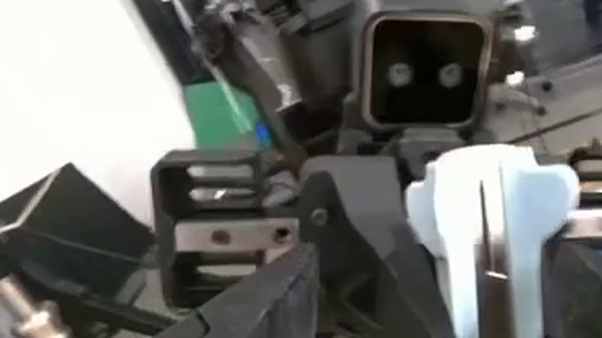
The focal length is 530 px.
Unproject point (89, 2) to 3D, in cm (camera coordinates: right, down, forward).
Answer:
(-122.1, -98.4, 332.6)

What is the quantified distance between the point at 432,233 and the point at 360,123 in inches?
3.75

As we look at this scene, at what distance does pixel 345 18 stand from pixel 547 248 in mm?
164

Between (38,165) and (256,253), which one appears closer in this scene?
(256,253)

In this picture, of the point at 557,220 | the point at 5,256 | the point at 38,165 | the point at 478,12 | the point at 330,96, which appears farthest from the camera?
the point at 5,256

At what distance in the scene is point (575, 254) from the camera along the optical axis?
0.294 feet

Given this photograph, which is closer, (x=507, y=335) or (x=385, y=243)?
(x=507, y=335)

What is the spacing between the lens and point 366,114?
20.5 cm

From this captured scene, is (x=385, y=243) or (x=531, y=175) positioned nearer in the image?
(x=531, y=175)

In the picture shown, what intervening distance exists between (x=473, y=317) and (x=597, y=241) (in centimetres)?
10.0

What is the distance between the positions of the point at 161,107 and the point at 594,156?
3.630 meters

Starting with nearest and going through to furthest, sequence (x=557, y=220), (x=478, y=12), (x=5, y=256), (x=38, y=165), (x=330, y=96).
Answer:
(x=557, y=220)
(x=478, y=12)
(x=330, y=96)
(x=38, y=165)
(x=5, y=256)

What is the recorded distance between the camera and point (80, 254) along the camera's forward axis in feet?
2.289

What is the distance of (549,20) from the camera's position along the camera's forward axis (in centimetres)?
334.0

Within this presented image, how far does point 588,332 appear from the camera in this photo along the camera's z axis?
0.083m

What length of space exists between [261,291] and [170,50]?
3.799m

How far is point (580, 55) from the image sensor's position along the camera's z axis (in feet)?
10.945

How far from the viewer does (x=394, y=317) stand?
0.131 m

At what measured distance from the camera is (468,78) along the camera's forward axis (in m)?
0.193

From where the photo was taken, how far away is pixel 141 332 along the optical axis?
2.107 ft

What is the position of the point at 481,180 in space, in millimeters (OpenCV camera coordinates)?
(41, 3, 113)

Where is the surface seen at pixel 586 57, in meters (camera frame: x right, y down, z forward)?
(1.964, -0.776, 3.318)

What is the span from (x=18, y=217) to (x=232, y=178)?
372 mm
